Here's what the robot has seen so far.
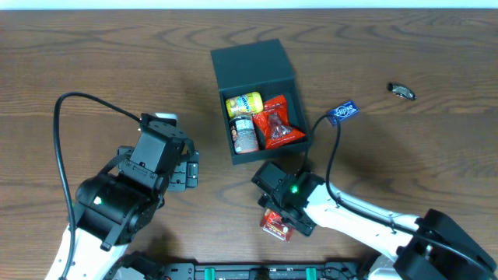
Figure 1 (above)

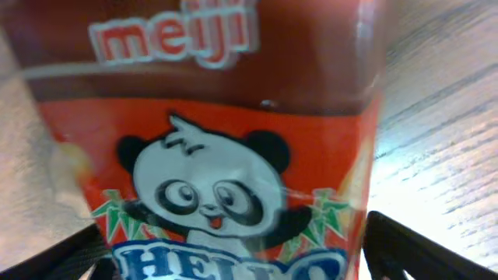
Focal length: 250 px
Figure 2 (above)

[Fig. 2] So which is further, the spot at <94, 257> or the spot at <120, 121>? the spot at <94, 257>
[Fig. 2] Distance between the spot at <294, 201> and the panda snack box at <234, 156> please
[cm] 1.4 cm
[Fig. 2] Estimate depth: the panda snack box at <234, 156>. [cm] 4.2 cm
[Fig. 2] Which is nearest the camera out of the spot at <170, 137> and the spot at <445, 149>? the spot at <170, 137>
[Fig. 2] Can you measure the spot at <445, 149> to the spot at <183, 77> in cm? 9.3 cm
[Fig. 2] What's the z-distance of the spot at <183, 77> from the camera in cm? 3.7 cm
